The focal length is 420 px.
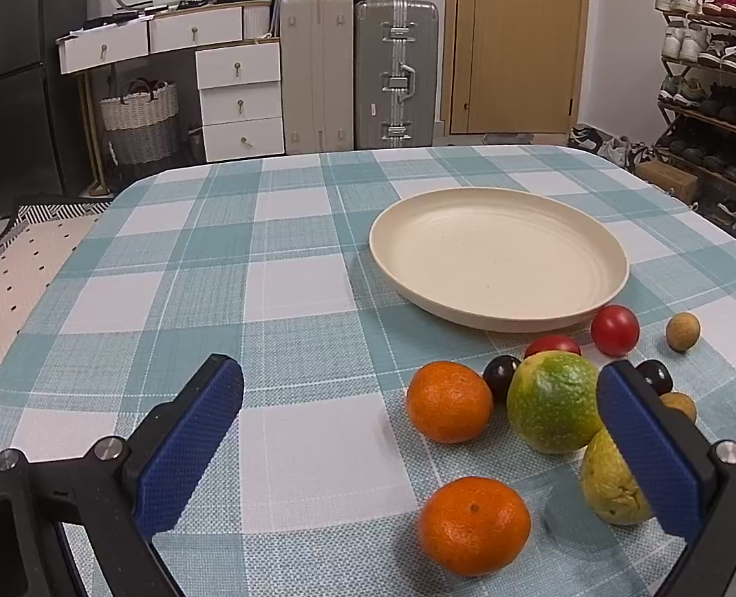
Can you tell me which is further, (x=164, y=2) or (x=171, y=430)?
(x=164, y=2)

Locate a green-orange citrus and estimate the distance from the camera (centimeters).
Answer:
(552,401), 16.1 centimeters

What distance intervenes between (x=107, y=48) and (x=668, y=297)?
2048mm

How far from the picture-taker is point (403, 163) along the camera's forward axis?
52.9cm

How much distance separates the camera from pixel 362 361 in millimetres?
247

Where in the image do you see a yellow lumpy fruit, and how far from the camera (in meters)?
(612, 480), 0.132 meters

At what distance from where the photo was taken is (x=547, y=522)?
6.09 inches

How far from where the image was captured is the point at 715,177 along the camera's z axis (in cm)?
130.6

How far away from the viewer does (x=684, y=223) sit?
37.7cm

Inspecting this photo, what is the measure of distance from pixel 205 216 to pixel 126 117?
1.584m

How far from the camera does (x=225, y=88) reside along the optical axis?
158.4 centimetres

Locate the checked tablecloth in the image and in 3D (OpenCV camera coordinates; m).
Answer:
[264,246], at (-0.090, -0.043, 0.358)

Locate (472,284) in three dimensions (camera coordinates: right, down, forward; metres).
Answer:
(0.075, -0.010, 0.299)

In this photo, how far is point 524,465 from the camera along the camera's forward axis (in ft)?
0.593

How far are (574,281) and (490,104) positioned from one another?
8.437 feet

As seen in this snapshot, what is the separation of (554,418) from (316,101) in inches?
71.01

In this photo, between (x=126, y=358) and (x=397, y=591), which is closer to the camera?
(x=397, y=591)

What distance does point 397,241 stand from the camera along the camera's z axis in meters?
0.340

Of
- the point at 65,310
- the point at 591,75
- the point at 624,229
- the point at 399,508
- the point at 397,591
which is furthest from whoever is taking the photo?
the point at 591,75

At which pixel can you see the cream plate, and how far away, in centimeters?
[595,246], 31.4 centimeters

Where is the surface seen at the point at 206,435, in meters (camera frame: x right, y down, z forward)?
(-0.039, 0.033, 0.092)
